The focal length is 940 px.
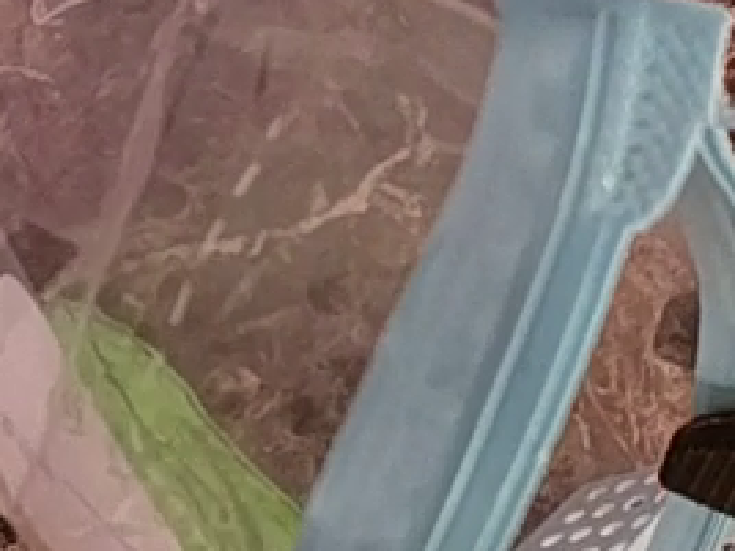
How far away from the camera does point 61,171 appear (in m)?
0.295

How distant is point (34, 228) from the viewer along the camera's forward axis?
0.283m

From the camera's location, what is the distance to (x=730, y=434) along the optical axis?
14.2 centimetres

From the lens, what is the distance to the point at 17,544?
256 millimetres

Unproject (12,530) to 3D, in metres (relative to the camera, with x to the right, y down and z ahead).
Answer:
(-0.103, 0.076, 0.256)

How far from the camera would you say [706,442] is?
0.145 metres

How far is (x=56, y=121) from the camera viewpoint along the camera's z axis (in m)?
0.300

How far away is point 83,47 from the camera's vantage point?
12.34 inches

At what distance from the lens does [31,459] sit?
0.839 ft

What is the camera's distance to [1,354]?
262 mm
